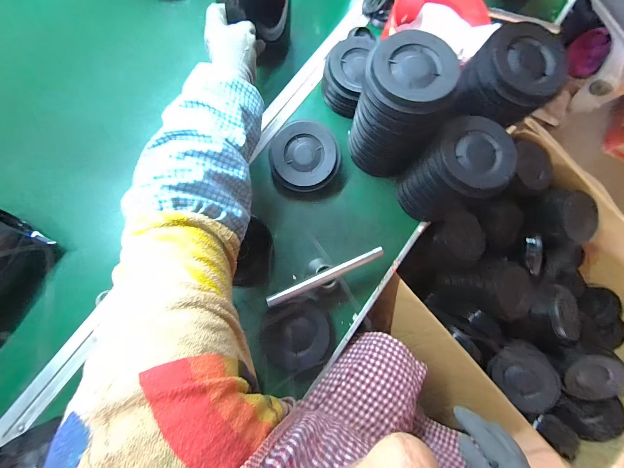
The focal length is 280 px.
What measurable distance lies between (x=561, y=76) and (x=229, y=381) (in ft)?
1.750

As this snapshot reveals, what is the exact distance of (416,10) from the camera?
550mm

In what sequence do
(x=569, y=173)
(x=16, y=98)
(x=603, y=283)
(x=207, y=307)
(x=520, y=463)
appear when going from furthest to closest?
(x=603, y=283), (x=569, y=173), (x=16, y=98), (x=520, y=463), (x=207, y=307)

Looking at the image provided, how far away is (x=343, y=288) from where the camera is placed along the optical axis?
0.505 metres

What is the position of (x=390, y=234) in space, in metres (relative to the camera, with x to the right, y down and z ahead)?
(0.147, 0.002, 0.523)

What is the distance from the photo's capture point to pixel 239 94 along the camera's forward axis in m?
0.346

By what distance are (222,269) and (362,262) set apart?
0.829ft

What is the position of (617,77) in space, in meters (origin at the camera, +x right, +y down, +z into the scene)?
(0.894, -0.458, 0.813)

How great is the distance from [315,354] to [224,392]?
29.2cm

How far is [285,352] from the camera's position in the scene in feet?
1.514

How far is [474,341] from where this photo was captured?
0.598 metres

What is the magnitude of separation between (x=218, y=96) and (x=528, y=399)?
0.800 metres

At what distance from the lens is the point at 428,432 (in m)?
0.546

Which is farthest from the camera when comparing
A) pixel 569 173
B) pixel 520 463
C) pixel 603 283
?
pixel 603 283

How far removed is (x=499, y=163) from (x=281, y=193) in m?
0.342

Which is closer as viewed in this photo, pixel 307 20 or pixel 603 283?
pixel 307 20

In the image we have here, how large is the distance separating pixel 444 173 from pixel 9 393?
0.779 meters

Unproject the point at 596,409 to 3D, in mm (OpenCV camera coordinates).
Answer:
(603, 372, 588)

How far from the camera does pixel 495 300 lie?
0.591 m

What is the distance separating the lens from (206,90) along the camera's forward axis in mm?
325

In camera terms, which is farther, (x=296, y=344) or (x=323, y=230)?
(x=323, y=230)

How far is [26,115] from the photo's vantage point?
22.82 inches

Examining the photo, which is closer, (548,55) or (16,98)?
(548,55)
